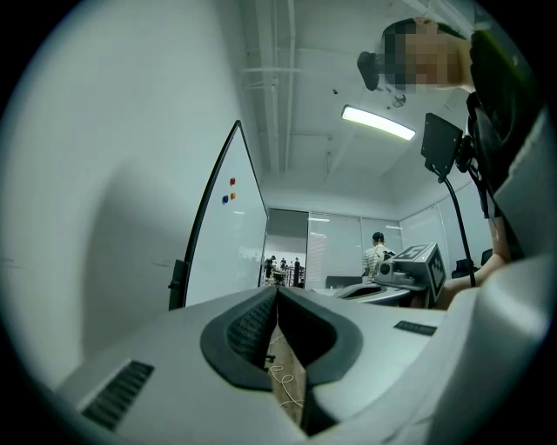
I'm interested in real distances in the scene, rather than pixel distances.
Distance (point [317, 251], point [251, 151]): 2.2 m
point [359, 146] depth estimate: 2.2 m
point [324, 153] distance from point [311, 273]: 2.5 m
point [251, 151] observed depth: 2.0 m
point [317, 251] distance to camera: 2.5 m
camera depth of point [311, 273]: 2.4 m
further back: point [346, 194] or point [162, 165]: point [346, 194]
